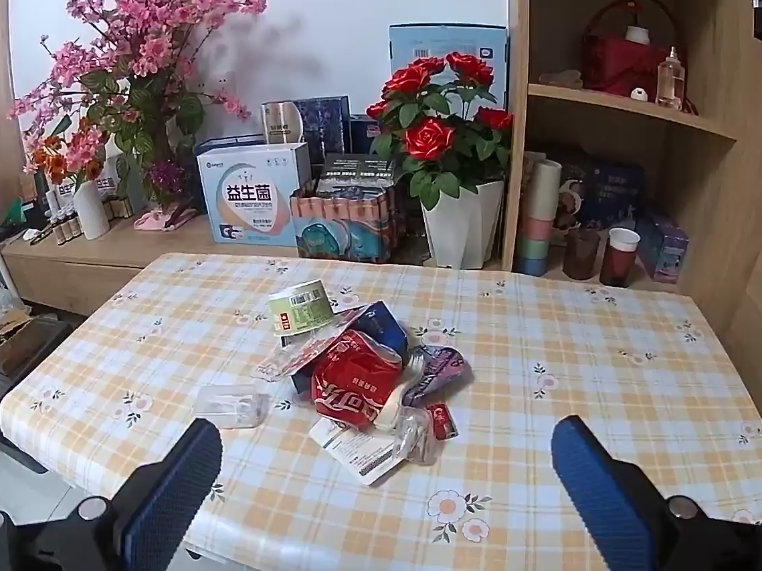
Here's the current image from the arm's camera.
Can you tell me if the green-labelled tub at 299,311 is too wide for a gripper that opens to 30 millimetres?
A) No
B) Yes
B) Yes
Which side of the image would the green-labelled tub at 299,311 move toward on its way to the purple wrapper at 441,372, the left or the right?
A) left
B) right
B) right
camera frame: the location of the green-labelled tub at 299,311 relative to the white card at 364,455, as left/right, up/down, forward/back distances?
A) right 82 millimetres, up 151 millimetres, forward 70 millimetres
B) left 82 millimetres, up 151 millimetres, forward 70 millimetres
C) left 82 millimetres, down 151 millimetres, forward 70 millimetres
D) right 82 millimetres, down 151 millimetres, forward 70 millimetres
B) left 82 millimetres, up 151 millimetres, forward 70 millimetres
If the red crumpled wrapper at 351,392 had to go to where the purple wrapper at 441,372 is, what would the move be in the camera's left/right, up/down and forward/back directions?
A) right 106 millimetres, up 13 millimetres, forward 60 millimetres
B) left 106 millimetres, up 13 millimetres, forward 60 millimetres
A) right 106 millimetres, up 13 millimetres, forward 60 millimetres
